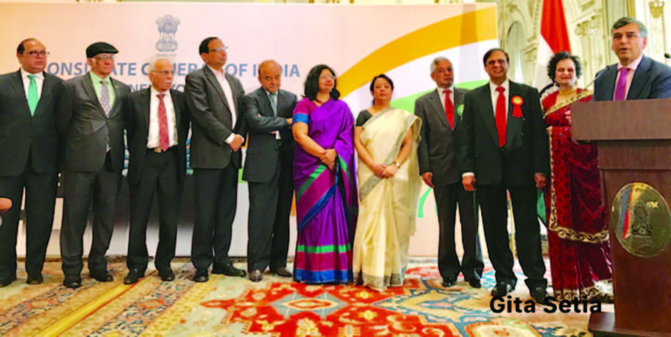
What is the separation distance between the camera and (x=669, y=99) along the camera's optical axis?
1.75m

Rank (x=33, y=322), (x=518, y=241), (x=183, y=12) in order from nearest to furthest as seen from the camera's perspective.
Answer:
(x=33, y=322) < (x=518, y=241) < (x=183, y=12)

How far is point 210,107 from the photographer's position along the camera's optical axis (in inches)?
129

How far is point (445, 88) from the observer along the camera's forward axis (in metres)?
3.29

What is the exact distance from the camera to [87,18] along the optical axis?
164 inches

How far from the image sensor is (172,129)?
321cm

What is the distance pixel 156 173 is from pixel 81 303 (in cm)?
95

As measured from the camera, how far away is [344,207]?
125 inches

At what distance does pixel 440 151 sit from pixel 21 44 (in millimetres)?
3007

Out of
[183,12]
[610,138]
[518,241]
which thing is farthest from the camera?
[183,12]

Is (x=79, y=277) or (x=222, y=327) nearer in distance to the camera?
(x=222, y=327)

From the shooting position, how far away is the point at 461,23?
13.8ft

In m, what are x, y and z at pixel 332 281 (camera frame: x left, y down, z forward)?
(0.02, 0.76, 3.05)

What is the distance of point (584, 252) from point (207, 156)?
249 centimetres

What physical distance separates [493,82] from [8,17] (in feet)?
13.9

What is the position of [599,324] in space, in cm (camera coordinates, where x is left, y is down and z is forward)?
(-114, 68, 197)

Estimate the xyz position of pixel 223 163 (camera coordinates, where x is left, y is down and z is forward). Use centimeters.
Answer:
(80, -3, 324)

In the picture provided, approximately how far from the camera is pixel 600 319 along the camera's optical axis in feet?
6.70

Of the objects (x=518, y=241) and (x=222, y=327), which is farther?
(x=518, y=241)

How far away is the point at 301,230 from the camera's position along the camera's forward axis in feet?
10.3

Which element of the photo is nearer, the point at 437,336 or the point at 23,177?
the point at 437,336

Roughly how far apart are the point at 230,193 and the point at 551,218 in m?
2.17

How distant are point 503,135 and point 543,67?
1607 mm
